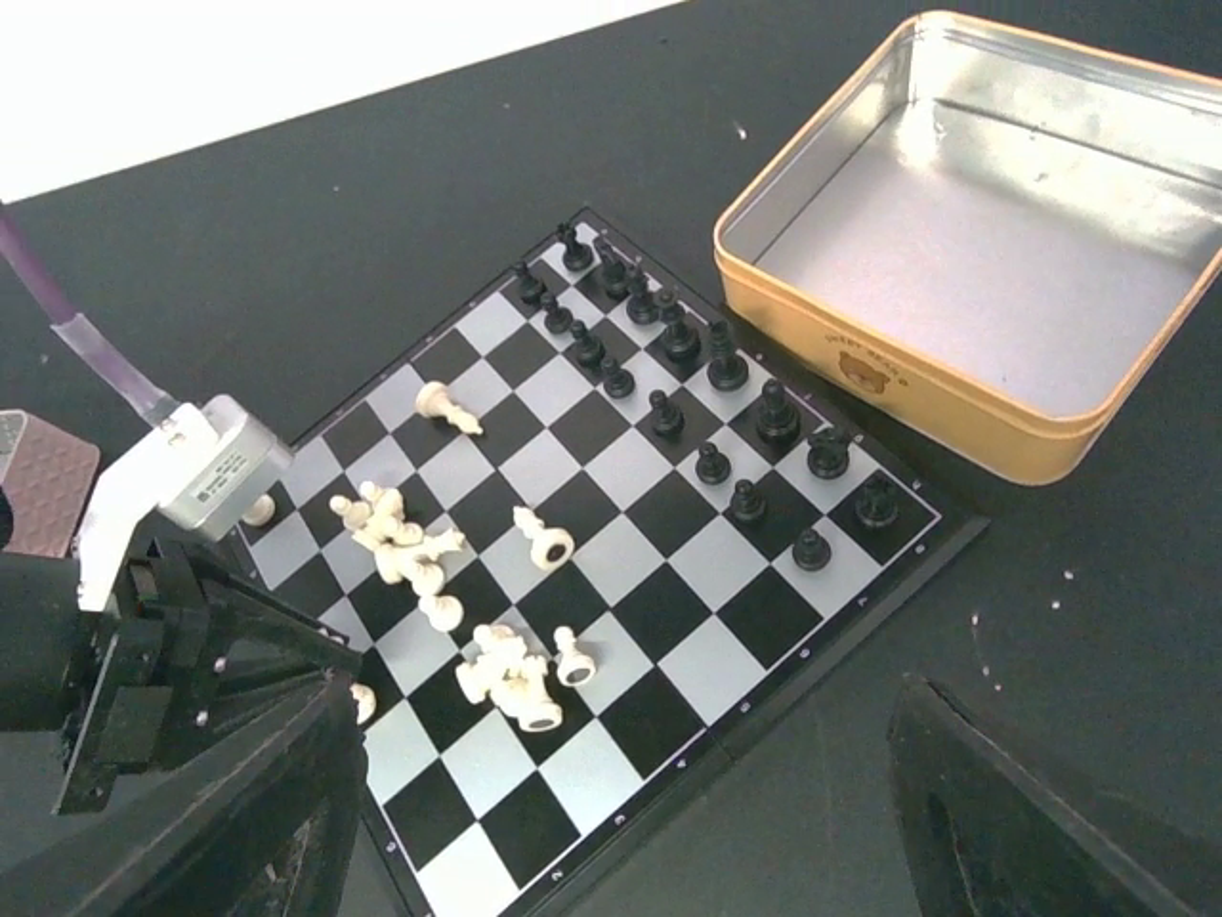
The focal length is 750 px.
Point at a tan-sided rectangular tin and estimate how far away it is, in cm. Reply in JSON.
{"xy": [982, 239], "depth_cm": 36.9}
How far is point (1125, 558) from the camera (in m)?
0.292
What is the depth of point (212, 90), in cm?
59.4
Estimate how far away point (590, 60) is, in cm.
52.1
